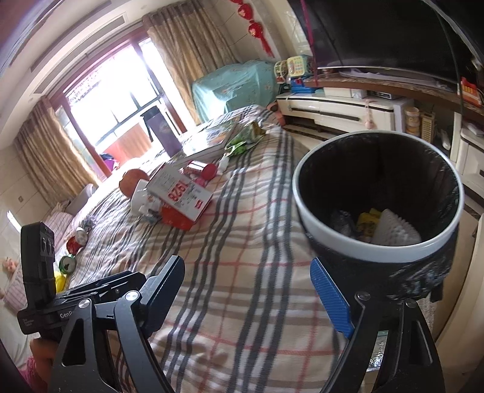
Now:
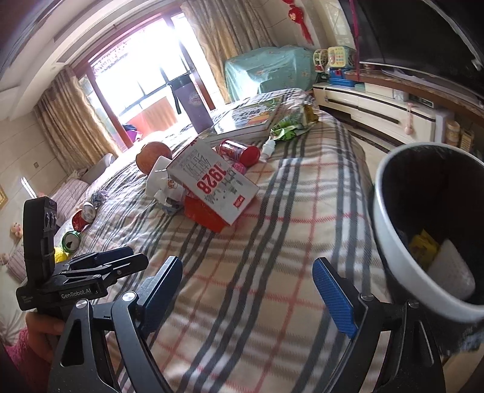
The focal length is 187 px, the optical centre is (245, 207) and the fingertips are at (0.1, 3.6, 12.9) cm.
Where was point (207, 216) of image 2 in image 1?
[179, 220]
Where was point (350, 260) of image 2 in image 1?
[275, 230]
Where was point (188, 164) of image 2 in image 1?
[161, 182]
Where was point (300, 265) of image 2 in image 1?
[244, 241]
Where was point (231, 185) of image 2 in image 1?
[192, 193]
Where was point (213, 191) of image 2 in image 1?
[180, 199]
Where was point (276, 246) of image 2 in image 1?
[226, 231]
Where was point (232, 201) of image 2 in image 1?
[193, 204]
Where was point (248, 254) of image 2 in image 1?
[207, 240]
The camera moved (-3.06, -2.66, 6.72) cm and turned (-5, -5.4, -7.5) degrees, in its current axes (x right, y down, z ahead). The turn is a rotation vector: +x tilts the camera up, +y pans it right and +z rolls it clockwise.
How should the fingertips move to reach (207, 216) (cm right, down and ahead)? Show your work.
Same point in image 1: (179, 220)
Lens distortion: small
Corrected for the turn = (179, 220) rotated by (5, 5.4, 7.5) degrees = (198, 196)
Disparity in y = 196 - 216 = -20 px
Pixels from centre = 196 - 207 = -11 px
Depth = (focal length * move down - pixels from centre * move ahead) / disparity = (187 * (-2.66) - (-11) * 6.72) / (-20) = (-497.42 - (-73.92)) / (-20) = -423.5 / (-20) = 21.2 cm
Right of the camera = (x - centre x) * depth / focal length = (207 - 245) * 21.2 / 187 = -4.3 cm
Down from the camera = (y - centre y) * depth / focal length = (216 - 207) * 21.2 / 187 = 1.0 cm
Offset = (right, down, depth) - fingertips = (-4.3, 1.0, 21.2) - (0.1, 3.6, 12.9) = (-4.4, -2.6, 8.3) cm
Between the fingers? no
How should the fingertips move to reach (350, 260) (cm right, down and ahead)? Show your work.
Same point in image 1: (275, 230)
Lens distortion: too large to triangulate
Depth ~ 11.6 cm
Right of the camera ~ 7.6 cm
Down from the camera ~ 3.8 cm
Offset = (right, down, depth) - fingertips = (7.6, 3.8, 11.6) - (0.1, 3.6, 12.9) = (7.5, 0.2, -1.3) cm
Between the fingers? no
